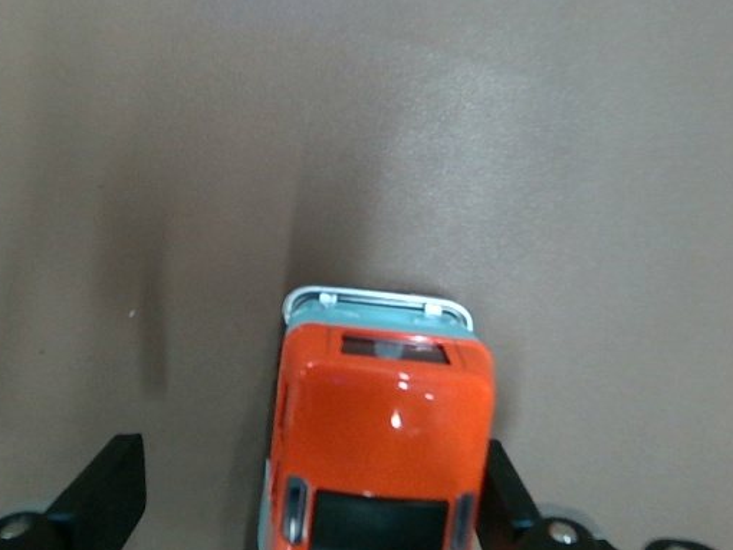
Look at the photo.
The 3D distance between the bus @ (x=378, y=478) and the point at (x=120, y=421) comes to 8.2 centimeters.
The depth of the bus @ (x=378, y=478) is 11.3 centimeters.
The z-distance from the camera to the point at (x=259, y=312) is 15.3 centimeters.
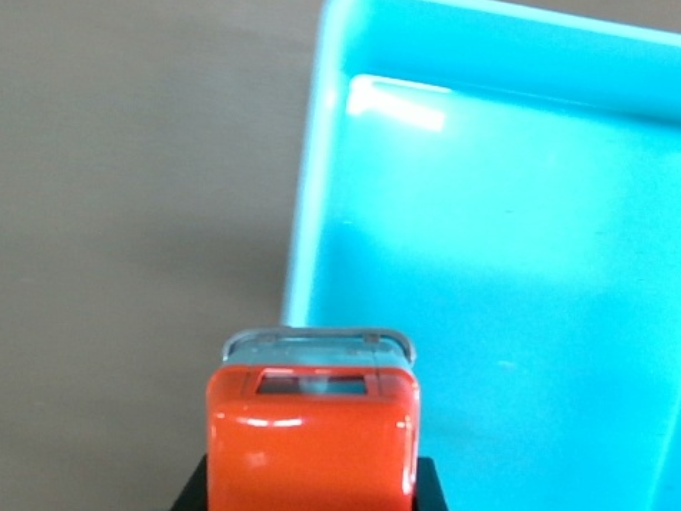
The 3D distance between the blue box @ (x=541, y=269) and the orange bus @ (x=311, y=463) comes to 23.0 centimeters.
The depth of the orange bus @ (x=311, y=463) is 10.8 centimeters.
The z-distance from the camera to the blue box @ (x=541, y=269) is 30.3 centimeters.
